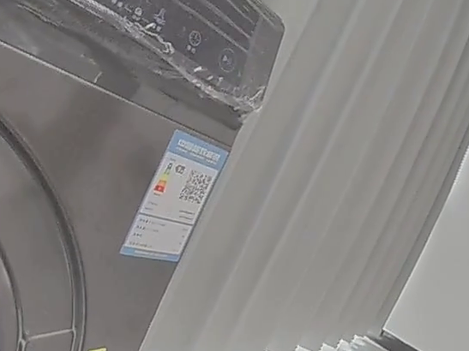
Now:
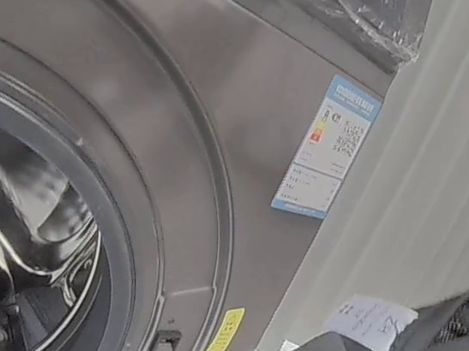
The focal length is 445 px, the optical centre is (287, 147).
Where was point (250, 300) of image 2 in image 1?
[110, 340]
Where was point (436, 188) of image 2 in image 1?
[332, 211]
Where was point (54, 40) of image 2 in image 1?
out of view
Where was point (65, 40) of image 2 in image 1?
out of view
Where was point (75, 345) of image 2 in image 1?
out of view
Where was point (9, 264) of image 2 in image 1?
out of view
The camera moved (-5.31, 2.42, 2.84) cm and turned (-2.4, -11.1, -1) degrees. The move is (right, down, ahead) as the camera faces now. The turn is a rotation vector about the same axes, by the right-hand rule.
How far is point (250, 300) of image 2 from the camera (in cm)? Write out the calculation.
In image 1: (110, 340)
Lens distortion: too large to triangulate
Depth by eye ≈ 35.5 cm
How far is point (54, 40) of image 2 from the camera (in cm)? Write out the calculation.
In image 1: out of view, so can't triangulate
Depth by eye ≈ 20.8 cm
